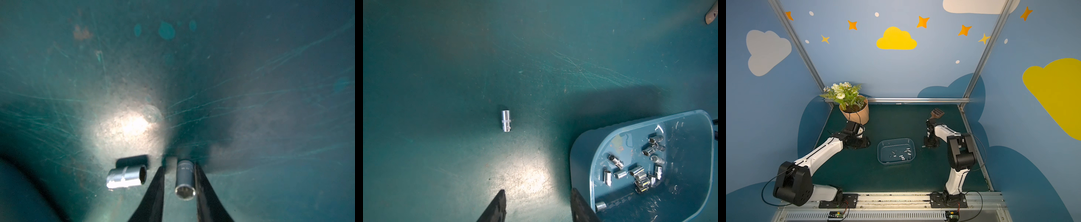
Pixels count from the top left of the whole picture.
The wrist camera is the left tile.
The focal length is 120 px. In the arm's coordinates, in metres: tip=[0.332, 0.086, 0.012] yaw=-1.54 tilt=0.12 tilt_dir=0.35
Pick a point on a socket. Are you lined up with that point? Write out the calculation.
Socket: pixel (185, 178)
Where the gripper would land: (183, 179)
Error right in the picture ≈ 0.001 m
Error up in the picture ≈ 0.014 m
Picture right, in the arm's axes = (cos(yaw), sin(yaw)) = (cos(-1.54), sin(-1.54)) = (0.031, -1.000)
Picture up, in the arm's axes = (-sin(yaw), cos(yaw)) = (1.000, 0.031)
Move = error right * picture right + error up * picture up = 0.001 * (0.031, -1.000) + 0.014 * (1.000, 0.031) = (0.014, -0.001) m
New position = tip + move = (0.332, 0.086) + (0.014, -0.001) = (0.346, 0.085) m
Length of the move = sqrt(0.014^2 + (-0.001)^2) = 0.014 m
Lined up (within 0.02 m)? 0.014 < 0.02, so yes
